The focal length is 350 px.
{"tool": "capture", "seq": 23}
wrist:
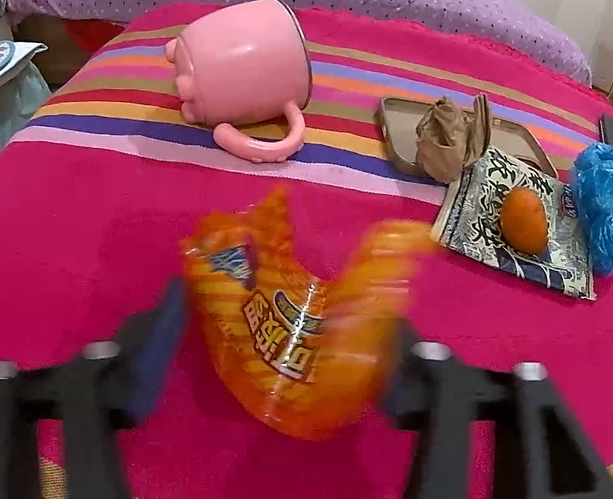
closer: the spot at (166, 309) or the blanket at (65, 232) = the spot at (166, 309)
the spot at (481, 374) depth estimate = 7.8 cm
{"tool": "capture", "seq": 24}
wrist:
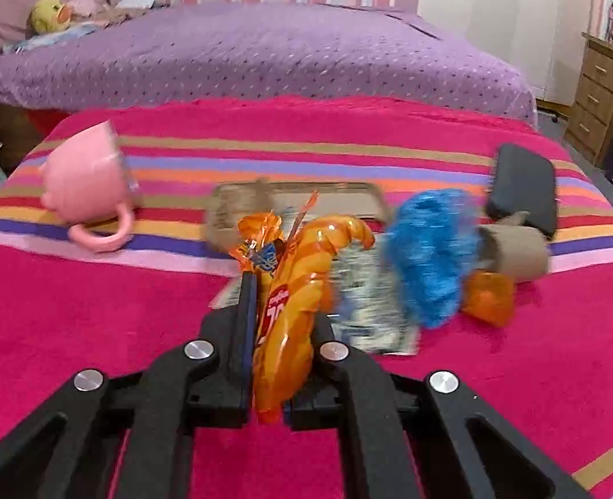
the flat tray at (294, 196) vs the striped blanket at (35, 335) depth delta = 12.7 cm
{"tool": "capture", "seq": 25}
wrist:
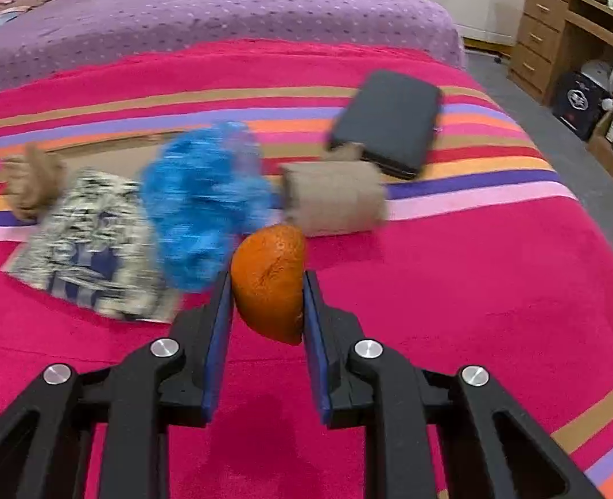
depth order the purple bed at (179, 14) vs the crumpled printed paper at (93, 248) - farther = the purple bed
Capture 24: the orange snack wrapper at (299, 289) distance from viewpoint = 9.0 cm
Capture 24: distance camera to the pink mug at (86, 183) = 22.1 cm
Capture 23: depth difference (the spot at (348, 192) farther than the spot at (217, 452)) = 8.3 cm
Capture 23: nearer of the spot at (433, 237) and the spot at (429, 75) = the spot at (433, 237)
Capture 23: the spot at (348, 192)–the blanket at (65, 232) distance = 15.0 cm
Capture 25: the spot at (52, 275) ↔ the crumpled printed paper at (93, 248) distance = 3.2 cm
